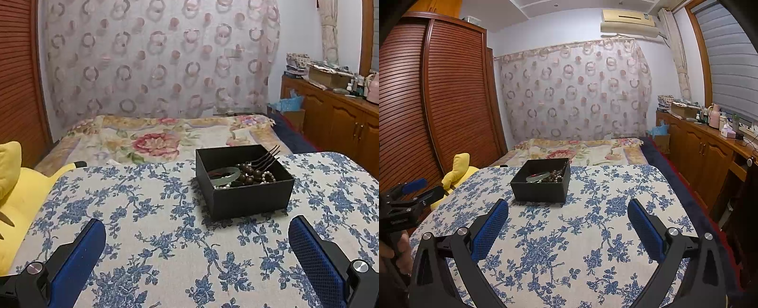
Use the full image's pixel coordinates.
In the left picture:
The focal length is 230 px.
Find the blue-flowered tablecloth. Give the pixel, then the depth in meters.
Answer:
(179, 274), 0.241 meters

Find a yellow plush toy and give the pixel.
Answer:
(2, 210)

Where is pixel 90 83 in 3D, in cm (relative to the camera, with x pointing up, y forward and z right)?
(67.5, 195.9, -95.3)

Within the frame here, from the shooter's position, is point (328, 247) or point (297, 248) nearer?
point (328, 247)

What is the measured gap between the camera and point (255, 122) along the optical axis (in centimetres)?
149.4

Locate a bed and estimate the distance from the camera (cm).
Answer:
(168, 137), 129.4 cm

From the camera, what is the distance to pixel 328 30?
5.539ft

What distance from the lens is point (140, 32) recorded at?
1840 mm

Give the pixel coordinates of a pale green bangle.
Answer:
[225, 174]

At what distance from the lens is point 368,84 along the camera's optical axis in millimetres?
1305

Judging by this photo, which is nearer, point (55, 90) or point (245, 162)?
point (245, 162)

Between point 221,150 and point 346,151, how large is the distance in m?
1.492

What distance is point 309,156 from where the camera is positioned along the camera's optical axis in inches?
19.63

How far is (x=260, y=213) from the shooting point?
332mm

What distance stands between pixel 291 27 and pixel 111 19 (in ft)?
5.940

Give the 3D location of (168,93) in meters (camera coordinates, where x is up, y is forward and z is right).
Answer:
(0.583, 2.142, -0.204)

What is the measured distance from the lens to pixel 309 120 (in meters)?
1.830

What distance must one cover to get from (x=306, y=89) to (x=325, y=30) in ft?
2.289

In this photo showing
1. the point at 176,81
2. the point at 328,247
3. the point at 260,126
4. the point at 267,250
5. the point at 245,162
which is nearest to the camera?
the point at 328,247

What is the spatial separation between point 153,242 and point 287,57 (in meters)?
2.432

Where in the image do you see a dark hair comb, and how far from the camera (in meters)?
[266, 157], 0.396 meters

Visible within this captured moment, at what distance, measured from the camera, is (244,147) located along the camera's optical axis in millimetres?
417

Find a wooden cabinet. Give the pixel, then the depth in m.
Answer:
(364, 133), 1.216 m
